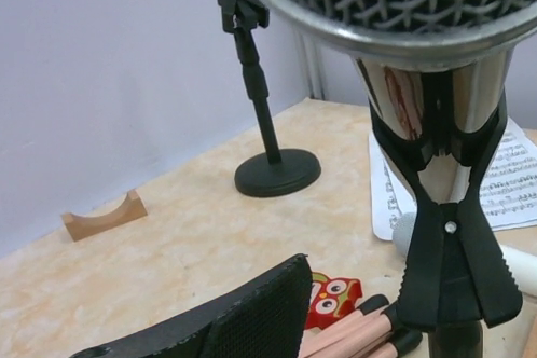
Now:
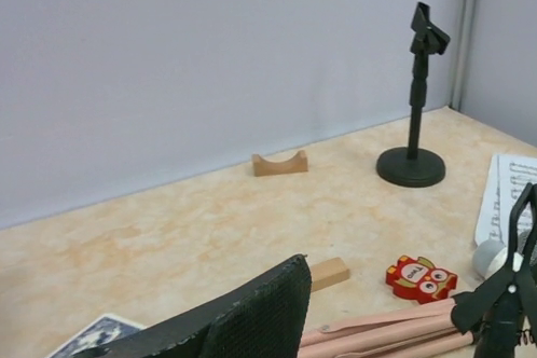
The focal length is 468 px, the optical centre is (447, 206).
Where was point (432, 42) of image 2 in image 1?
[248, 13]
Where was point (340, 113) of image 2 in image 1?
[176, 136]
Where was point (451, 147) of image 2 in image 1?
[321, 138]
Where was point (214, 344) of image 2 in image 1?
on the gripper
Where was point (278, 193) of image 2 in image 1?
[111, 252]
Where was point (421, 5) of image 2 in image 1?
out of view
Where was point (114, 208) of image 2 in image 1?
out of view
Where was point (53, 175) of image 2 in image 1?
out of view
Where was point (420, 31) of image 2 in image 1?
[227, 4]
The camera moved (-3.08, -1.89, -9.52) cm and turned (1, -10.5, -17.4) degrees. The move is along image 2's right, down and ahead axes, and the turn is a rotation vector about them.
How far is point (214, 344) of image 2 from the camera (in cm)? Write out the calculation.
Match in image 1: it moves with the camera, so can't triangulate
Depth by eye: about 8.7 cm
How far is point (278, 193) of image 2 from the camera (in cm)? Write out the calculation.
Match in image 1: (111, 252)
Lens distortion: too large to triangulate
Depth by eye: about 64.4 cm
